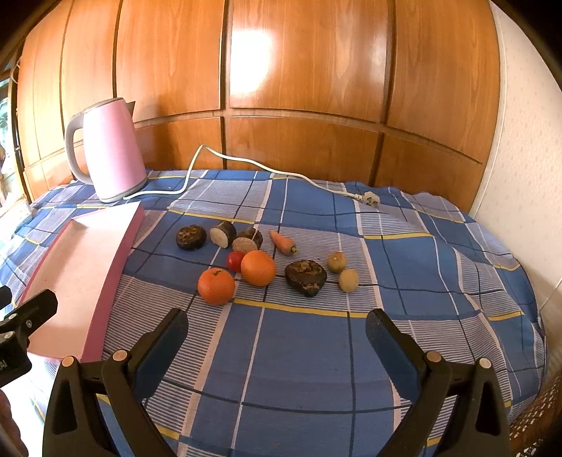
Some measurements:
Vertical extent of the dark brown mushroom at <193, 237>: 2 cm
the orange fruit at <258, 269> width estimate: 4 cm
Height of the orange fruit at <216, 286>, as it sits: 3 cm
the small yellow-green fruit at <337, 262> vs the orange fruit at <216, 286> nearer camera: the orange fruit
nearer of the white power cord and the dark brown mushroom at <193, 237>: the dark brown mushroom
